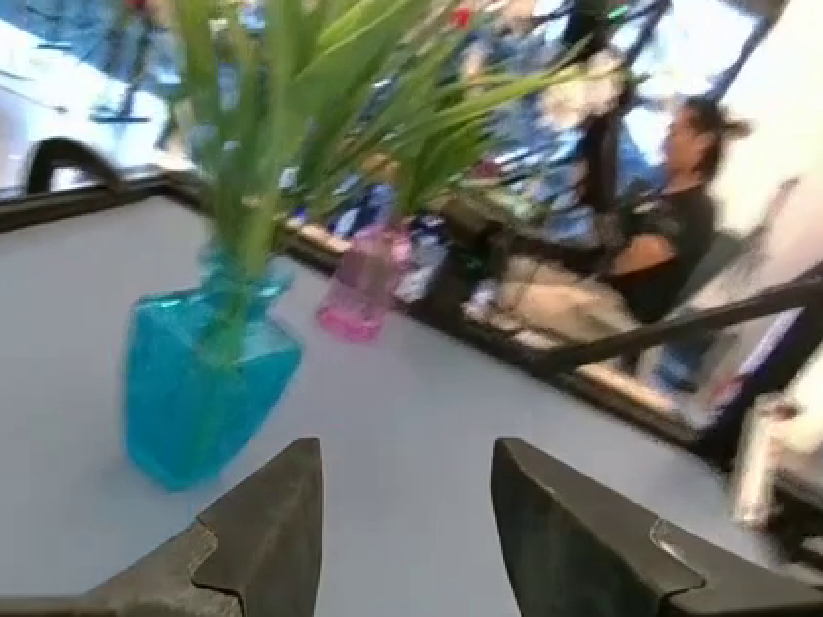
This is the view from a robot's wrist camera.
Q: The pink vase near 354,307 — how wide is it in reality? (Unit: centimetres) Leave out the unit.
A: 5.4
Q: How far away does the pink vase near 354,307 sit from the point where this was shot? (Unit: centimetres) Leave out the unit.
A: 58.5
